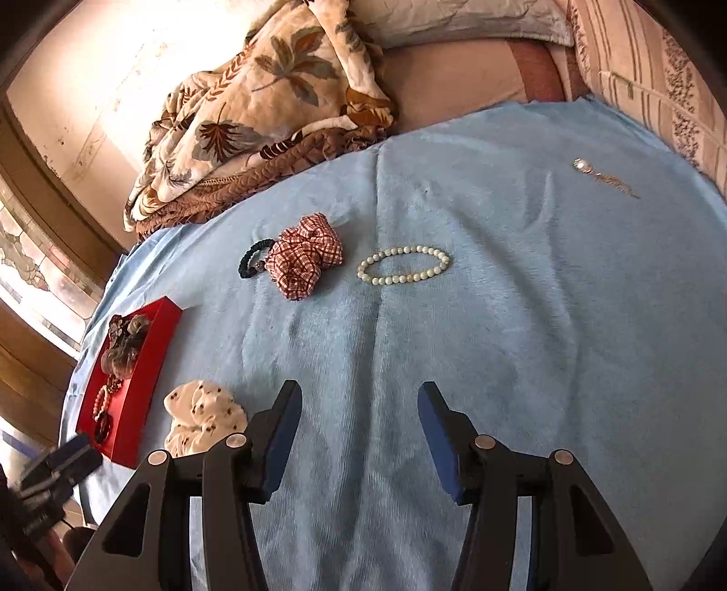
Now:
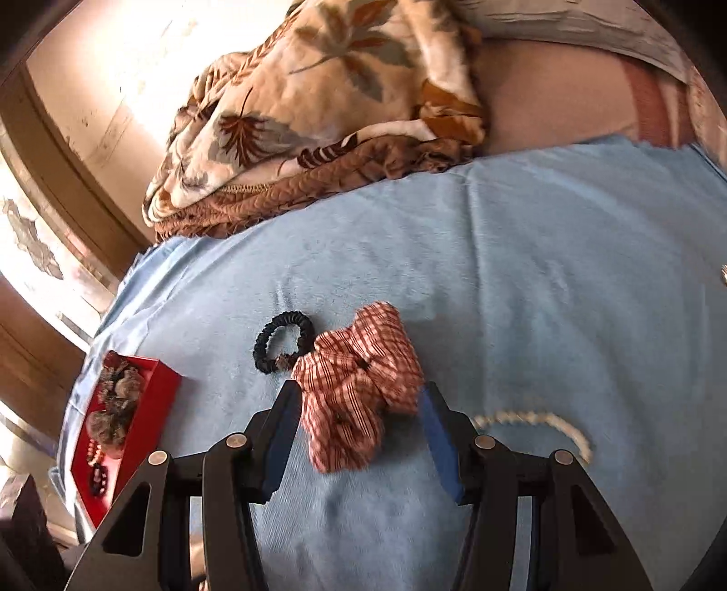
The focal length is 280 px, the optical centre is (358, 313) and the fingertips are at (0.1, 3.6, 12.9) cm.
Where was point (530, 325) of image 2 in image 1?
[406, 212]
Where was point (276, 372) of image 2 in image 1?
[256, 274]
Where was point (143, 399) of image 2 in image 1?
[152, 326]
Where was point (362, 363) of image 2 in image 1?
[305, 239]
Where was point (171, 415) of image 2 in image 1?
[174, 338]
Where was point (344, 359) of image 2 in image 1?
[295, 239]
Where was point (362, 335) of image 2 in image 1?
[304, 226]
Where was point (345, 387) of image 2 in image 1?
[296, 250]
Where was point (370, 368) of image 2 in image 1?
[310, 240]
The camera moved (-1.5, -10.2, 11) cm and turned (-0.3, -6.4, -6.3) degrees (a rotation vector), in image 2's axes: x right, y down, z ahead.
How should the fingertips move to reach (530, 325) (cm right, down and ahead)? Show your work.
Match in image 1: (406, 212)
Lens distortion: too large to triangulate
Depth: about 14.3 cm
Right of the camera: about 10.2 cm
Down from the camera: about 0.7 cm
From the fingertips = (right, down, depth) - fingertips = (10.2, 0.7, 14.3) - (0.1, 3.6, 12.9) = (10.1, -2.9, 1.4) cm
If I closed now, would that point be between the fingertips? no
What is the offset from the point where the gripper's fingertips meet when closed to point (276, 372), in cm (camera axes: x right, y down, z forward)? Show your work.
Match in image 1: (256, 274)
Lens distortion: small
Without the rotation = (256, 274) rotated by (0.3, 6.4, 6.3) degrees = (295, 265)
Parallax in y = 265 - 372 = -107 px
Pixels from centre = 265 - 313 = -48 px
Depth = (focal length * move down - pixels from centre * move ahead) / parallax = (280 * (-10.2) - (-48) * 11) / (-107) = (-2856 - (-528)) / (-107) = -2328 / (-107) = 21.8 cm
Right of the camera: about -6.7 cm
Down from the camera: about 4.8 cm
From the fingertips = (right, down, depth) - fingertips = (-6.7, 4.8, 21.8) - (0.1, 3.6, 12.9) = (-6.8, 1.2, 8.9) cm
If I closed now, would that point be between the fingertips? no
